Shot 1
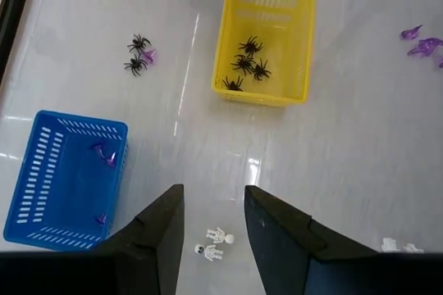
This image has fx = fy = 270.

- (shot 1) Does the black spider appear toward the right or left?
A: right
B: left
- B: left
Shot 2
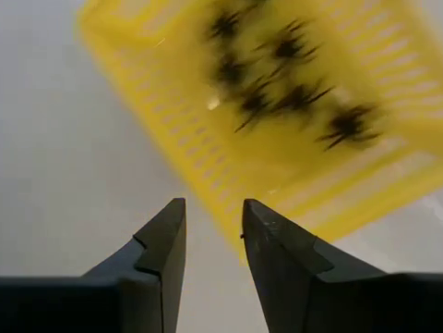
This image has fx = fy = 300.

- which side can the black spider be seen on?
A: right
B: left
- A: right
